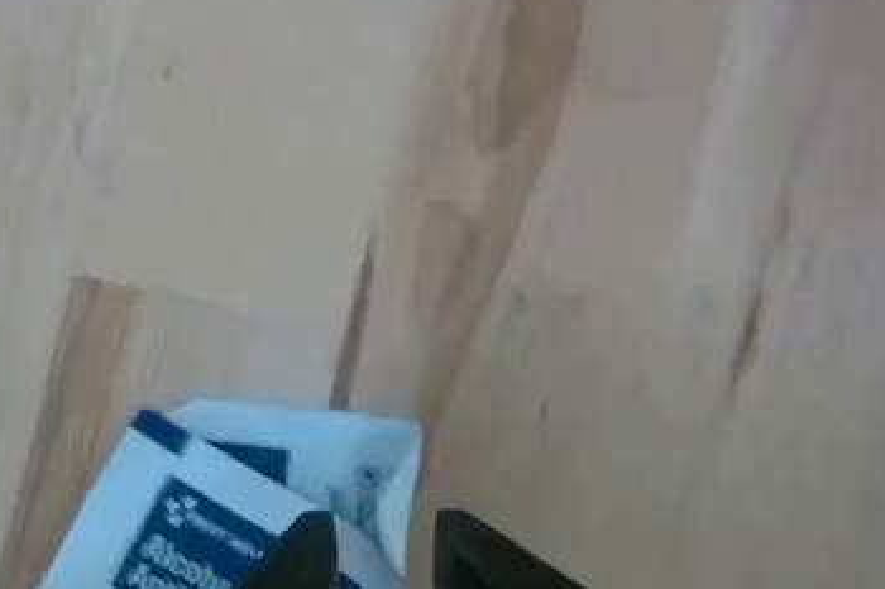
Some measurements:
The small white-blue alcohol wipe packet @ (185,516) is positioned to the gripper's left.
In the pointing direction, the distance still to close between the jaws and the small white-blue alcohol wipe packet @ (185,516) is 12 mm.
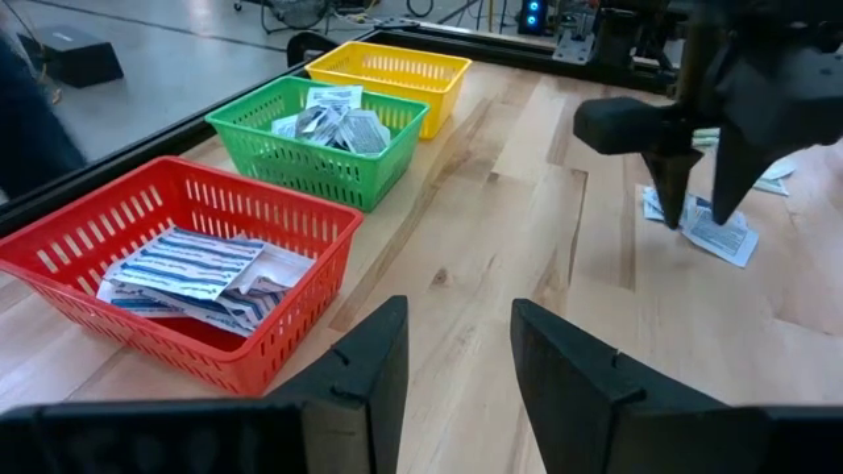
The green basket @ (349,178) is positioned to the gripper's left.
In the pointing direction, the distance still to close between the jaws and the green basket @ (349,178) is 219 mm.
